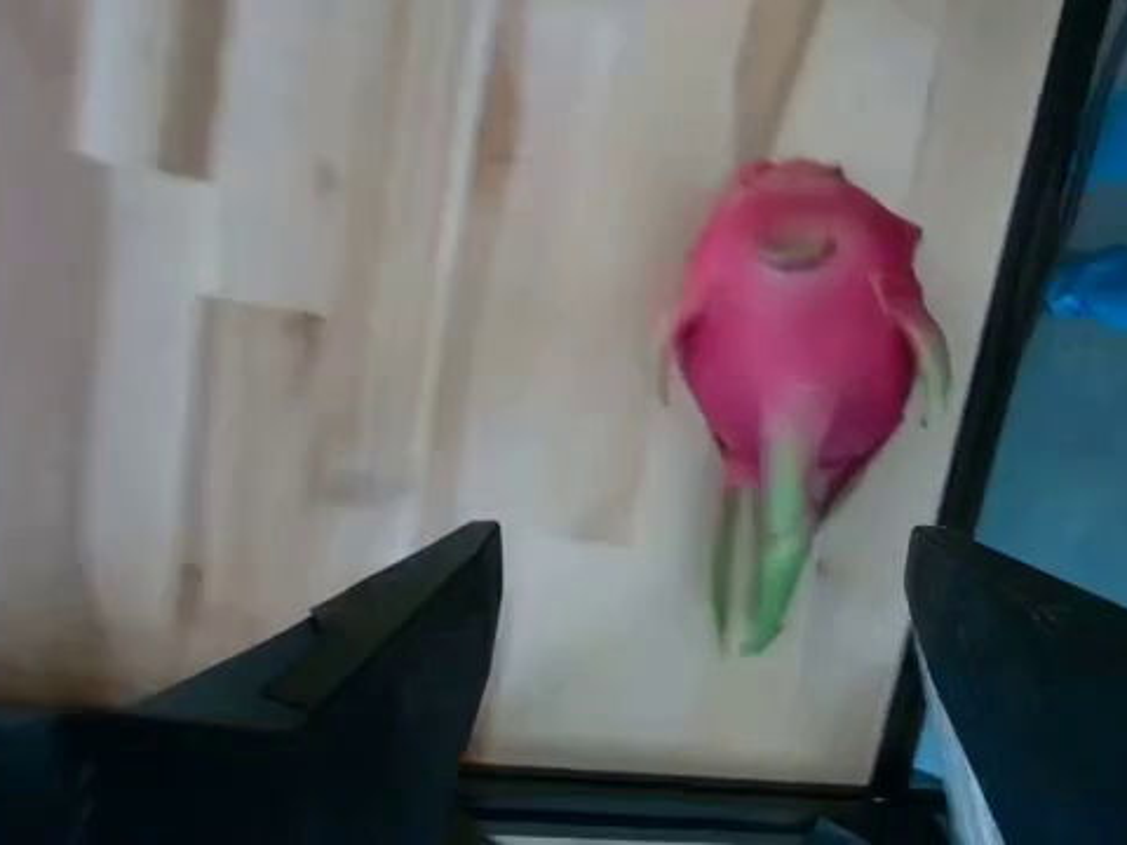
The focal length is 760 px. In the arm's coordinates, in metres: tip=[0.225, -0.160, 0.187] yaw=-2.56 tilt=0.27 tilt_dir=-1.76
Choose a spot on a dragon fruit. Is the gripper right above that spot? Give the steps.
Dragon fruit: pixel (804, 341)
Where the gripper would land: (582, 400)
Error right in the picture ≈ 0.063 m
Error up in the picture ≈ 0.026 m
Picture right, in the arm's axes = (cos(yaw), sin(yaw)) = (cos(-2.56), sin(-2.56)) = (-0.836, -0.549)
Picture up, in the arm's axes = (-sin(yaw), cos(yaw)) = (0.549, -0.836)
Move = error right × picture right + error up × picture up = 0.063 × (-0.836, -0.549) + 0.026 × (0.549, -0.836) = (-0.038, -0.056) m
New position = tip + move = (0.225, -0.160) + (-0.038, -0.056) = (0.187, -0.216) m
Distance to move = √((-0.038)² + (-0.056)²) = 0.068 m
Lined up (within 0.02 m)? 0.068 ≥ 0.02, so no
